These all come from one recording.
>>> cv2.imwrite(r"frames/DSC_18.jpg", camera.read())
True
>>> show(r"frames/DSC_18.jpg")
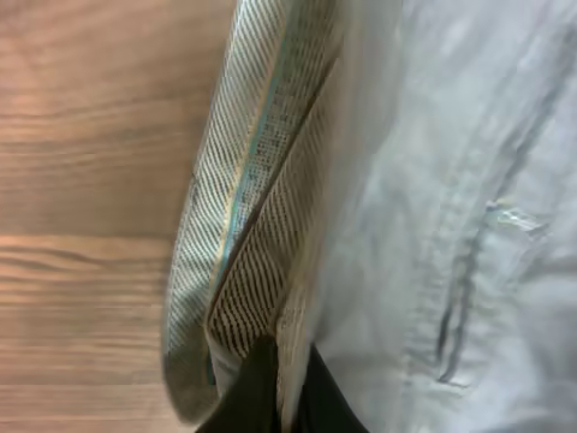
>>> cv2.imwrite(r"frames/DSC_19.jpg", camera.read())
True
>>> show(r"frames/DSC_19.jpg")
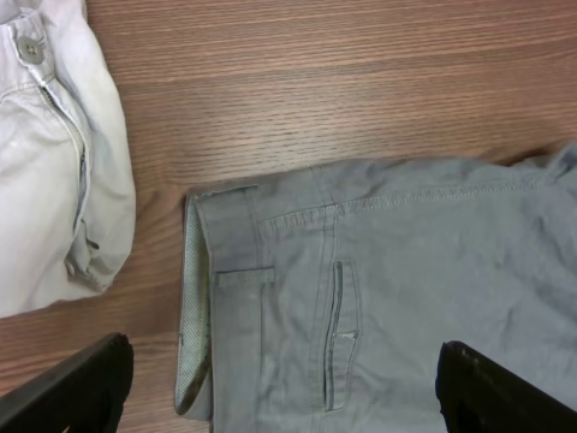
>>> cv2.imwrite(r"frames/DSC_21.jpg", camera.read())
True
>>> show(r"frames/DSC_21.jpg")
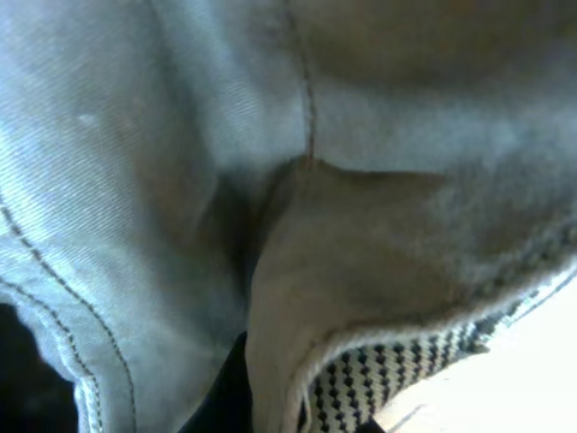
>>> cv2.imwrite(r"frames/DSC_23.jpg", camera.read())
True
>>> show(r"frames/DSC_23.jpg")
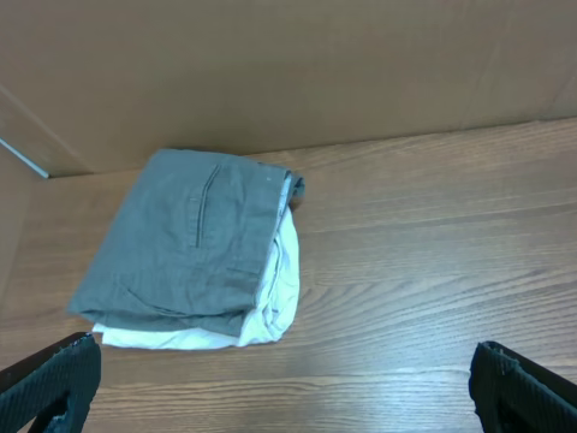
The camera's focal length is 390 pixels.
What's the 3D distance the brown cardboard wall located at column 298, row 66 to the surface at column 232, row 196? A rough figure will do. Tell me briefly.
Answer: Just about 20 centimetres.
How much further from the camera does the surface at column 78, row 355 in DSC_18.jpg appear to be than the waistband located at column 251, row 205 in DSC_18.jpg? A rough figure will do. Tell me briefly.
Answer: Roughly 3 centimetres.
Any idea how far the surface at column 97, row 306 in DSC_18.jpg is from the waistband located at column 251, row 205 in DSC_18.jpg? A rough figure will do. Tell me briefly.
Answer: Looks like 9 centimetres.
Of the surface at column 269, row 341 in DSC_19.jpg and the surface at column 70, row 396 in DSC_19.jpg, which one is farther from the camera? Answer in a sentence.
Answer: The surface at column 269, row 341 in DSC_19.jpg lies farther out.
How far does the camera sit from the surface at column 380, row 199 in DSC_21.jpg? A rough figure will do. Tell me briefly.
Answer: 10 centimetres or so.
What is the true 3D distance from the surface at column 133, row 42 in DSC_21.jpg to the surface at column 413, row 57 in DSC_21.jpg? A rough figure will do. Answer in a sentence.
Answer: The distance is about 7 centimetres.
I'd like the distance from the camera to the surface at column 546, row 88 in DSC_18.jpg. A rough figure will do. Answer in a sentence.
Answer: The depth is 16 centimetres.
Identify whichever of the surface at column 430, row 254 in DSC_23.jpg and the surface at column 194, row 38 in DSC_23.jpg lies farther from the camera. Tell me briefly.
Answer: The surface at column 430, row 254 in DSC_23.jpg, I'd say.
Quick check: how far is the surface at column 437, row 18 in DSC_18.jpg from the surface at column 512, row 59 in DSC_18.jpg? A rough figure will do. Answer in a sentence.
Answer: The distance is about 4 centimetres.
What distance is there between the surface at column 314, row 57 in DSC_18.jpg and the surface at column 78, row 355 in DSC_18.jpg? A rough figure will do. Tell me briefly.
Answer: approx 18 centimetres
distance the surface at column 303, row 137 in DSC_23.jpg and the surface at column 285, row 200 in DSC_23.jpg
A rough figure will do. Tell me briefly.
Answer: Approximately 17 centimetres.
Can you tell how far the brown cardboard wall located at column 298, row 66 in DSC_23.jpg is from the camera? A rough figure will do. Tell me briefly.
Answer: About 53 centimetres from the camera.
